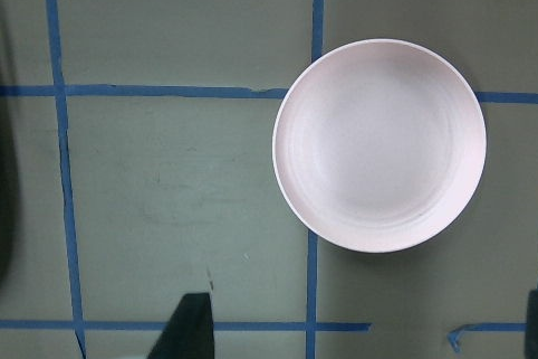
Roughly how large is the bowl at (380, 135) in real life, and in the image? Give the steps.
True size ≈ 19.8 cm
Edge pixels: (272, 145), (486, 145)
Size in pixels = 486 − 272 = 214 px
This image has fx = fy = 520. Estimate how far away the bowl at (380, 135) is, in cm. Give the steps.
Depth = focal length × true size ÷ size in pixels = 520 × 19.8 ÷ 214 = 48.1 cm
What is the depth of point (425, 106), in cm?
49.5
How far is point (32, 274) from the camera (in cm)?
52.6
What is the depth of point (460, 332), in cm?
55.3
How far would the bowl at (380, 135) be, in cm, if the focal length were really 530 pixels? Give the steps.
Depth = focal length × true size ÷ size in pixels = 530 × 19.8 ÷ 214 = 49.0 cm
